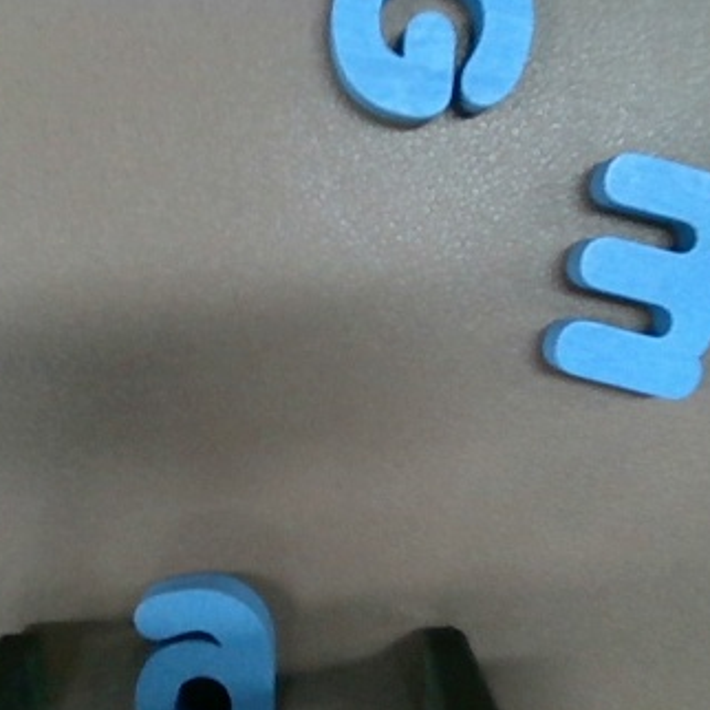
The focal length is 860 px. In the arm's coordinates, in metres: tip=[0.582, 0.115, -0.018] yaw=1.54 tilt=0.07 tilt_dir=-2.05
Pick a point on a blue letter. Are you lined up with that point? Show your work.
Blue letter: pixel (208, 671)
Going straight down, the gripper lands at: (233, 662)
Gap right in the picture ≈ -0.001 m
Gap up in the picture ≈ 0.009 m
Picture right, in the arm's axes = (cos(yaw), sin(yaw)) = (cos(1.54), sin(1.54)) = (0.031, 1.000)
Picture up, in the arm's axes = (-sin(yaw), cos(yaw)) = (-1.000, 0.031)
Move = gap right × picture right + gap up × picture up = -0.001 × (0.031, 1.000) + 0.009 × (-1.000, 0.031) = (-0.009, -0.001) m
Target = tip + move = (0.582, 0.115) + (-0.009, -0.001) = (0.573, 0.114) m
Distance to move = √((-0.009)² + (-0.001)²) = 0.009 m
Lined up (within 0.02 m)? 0.009 < 0.02, so yes
